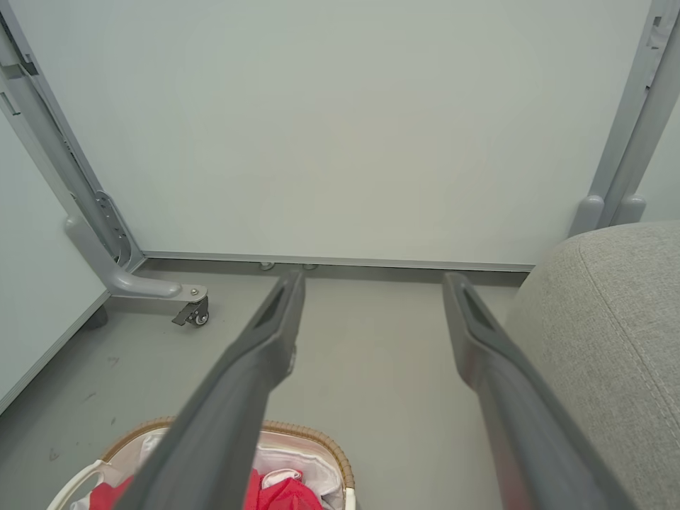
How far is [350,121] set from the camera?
1.867ft

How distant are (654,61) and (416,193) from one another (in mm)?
384

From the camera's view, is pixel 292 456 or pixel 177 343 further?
pixel 177 343

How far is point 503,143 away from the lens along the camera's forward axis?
544mm

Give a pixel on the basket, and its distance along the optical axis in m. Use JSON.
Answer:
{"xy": [316, 438], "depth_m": 0.385}

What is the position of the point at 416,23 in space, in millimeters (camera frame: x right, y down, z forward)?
(106, -320, 468)

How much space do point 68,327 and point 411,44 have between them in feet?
2.499

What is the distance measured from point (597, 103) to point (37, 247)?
0.922 metres

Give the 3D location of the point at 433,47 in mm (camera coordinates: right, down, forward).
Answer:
(133, -295, 483)

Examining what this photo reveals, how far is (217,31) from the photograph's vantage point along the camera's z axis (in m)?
0.521

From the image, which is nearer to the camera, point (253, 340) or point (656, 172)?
point (253, 340)

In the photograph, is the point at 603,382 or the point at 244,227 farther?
the point at 244,227

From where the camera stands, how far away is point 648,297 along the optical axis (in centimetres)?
25.4

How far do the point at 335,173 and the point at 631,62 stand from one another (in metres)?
0.469

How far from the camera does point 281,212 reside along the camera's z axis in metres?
0.707

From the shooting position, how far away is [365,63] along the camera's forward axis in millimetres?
512

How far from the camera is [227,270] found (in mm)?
891

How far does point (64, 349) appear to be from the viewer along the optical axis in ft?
2.425
